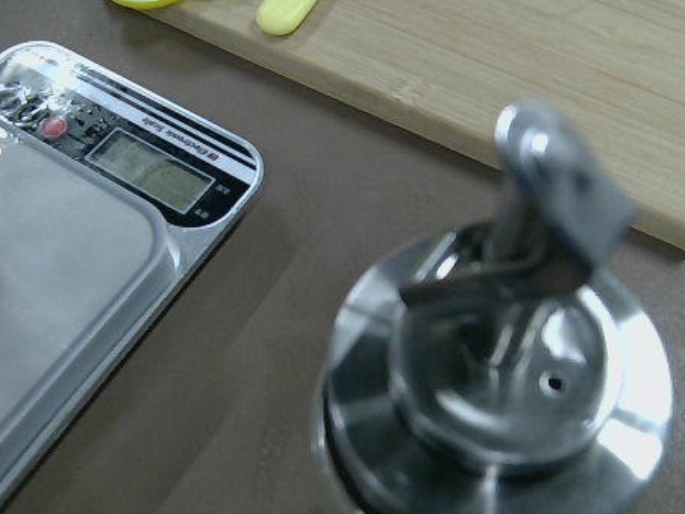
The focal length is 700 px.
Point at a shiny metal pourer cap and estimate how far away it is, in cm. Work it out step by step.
Position in the image: (497, 382)
Edges: (393, 255), (651, 475)
Span in the image = √((651 - 393)² + (475 - 255)²) = 339 px
Real span ≈ 4.9 cm
Distance = focal length · real span / span in the image = 700 · 4.9 / 339 = 10.1 cm
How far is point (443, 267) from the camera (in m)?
0.091
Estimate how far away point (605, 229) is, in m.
0.068
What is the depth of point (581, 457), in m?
0.093
